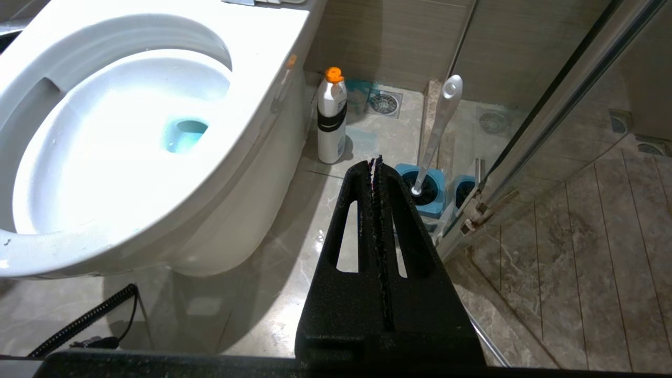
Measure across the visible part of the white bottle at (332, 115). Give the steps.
Real size ≈ 6.0 cm
Endpoints: (317, 115), (345, 115)
Apparent size = 345 - 317 = 28 px
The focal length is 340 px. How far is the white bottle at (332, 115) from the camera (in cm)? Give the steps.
Distance = focal length * real size / apparent size = 340 * 6.0 / 28 = 72.9 cm
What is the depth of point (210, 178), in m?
0.39
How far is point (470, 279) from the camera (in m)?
0.68
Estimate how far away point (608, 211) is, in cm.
80.1
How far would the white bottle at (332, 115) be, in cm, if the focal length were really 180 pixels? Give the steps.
Distance = focal length * real size / apparent size = 180 * 6.0 / 28 = 38.6 cm
